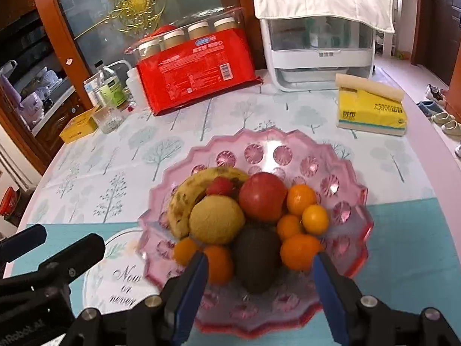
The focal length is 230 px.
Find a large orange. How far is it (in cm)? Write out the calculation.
Pixel: (297, 252)
Endpoints: (289, 268), (309, 235)
Size in pixels = √((309 − 289)² + (268 − 235)²) = 39 px
True size ≈ 3.9 cm
Distance from the camera = focal length × true size / size in pixels = 230 × 3.9 / 39 = 23.0 cm
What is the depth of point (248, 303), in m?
0.219
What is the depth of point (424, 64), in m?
2.083
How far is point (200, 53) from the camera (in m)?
0.462
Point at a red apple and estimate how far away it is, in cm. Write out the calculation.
Pixel: (262, 196)
Endpoints: (256, 219), (268, 173)
Size in pixels = √((268 − 256)² + (219 − 173)²) = 48 px
True size ≈ 5.8 cm
Distance from the camera = focal length × true size / size in pixels = 230 × 5.8 / 48 = 27.8 cm
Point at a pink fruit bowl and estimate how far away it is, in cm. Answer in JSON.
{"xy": [291, 155], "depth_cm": 32.3}
